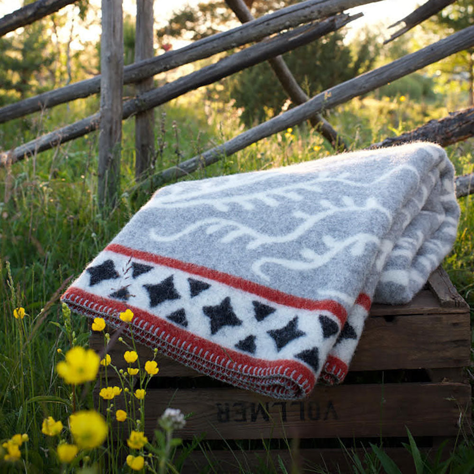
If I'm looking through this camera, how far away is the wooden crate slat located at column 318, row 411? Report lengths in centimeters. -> It's about 116.1 cm away.
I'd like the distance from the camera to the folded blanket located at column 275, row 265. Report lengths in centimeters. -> 113.6 cm or so.
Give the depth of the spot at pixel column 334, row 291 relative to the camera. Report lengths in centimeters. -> Looks like 106.8 cm.
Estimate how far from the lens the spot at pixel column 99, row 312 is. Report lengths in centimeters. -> Around 112.6 cm.
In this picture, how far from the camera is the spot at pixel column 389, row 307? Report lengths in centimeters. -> Estimated at 115.4 cm.
